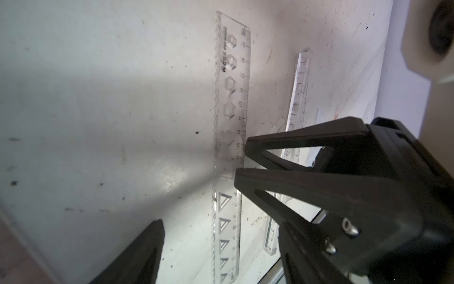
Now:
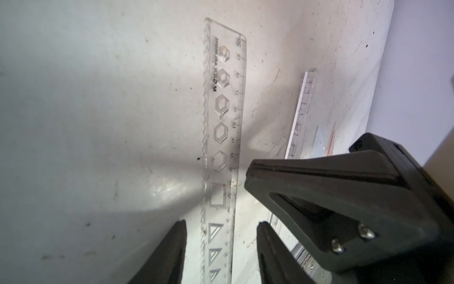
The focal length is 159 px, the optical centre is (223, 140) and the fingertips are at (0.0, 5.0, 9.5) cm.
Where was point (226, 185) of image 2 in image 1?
[234, 159]
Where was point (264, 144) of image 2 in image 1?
[262, 124]
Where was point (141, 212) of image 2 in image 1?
[148, 177]
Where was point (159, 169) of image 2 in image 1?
[161, 139]
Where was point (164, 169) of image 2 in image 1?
[166, 140]
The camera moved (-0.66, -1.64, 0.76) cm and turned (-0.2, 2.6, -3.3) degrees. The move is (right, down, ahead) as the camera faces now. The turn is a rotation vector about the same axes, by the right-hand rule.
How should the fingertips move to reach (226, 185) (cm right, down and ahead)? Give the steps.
In image 1: (234, 159)
Lens distortion: small, but non-square pixels can throw off triangulation
Depth by eye ≈ 11.6 cm
Right of the camera ≈ 0.2 cm
Down from the camera ≈ 3.1 cm
From the fingertips = (right, down, depth) - fingertips = (0.2, 3.1, 11.6) - (0.0, 5.0, 9.5) = (0.2, -1.9, 2.1) cm
Between the fingers? no
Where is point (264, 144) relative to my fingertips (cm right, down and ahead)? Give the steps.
In image 1: (262, 124)
Lens distortion: small
Corrected for the turn = (262, 124) rotated by (0.2, -2.6, 3.3) degrees = (255, 126)
Shift in y = 126 - 144 = -18 px
Pixels from centre = 126 - 140 = -14 px
Depth = (focal length * move down - pixels from centre * move ahead) / shift = (159 * (-1.64) - (-14) * 0.76) / (-18) = (-260.76 - (-10.64)) / (-18) = -250.12 / (-18) = 13.9 cm
Right of the camera = (x - centre x) * depth / focal length = (264 - 223) * 13.9 / 159 = 3.6 cm
Down from the camera = (y - centre y) * depth / focal length = (144 - 140) * 13.9 / 159 = 0.3 cm
From the fingertips = (right, down, depth) - fingertips = (3.6, 0.3, 13.9) - (0.0, 5.0, 9.5) = (3.6, -4.7, 4.4) cm
Between the fingers? no
